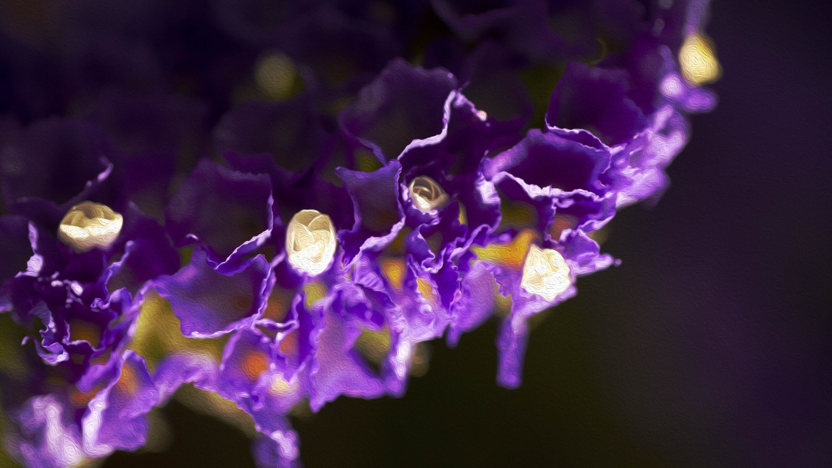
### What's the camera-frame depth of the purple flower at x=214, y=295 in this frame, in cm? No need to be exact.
Approx. 5 cm

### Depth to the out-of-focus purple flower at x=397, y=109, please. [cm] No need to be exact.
Approx. 5 cm

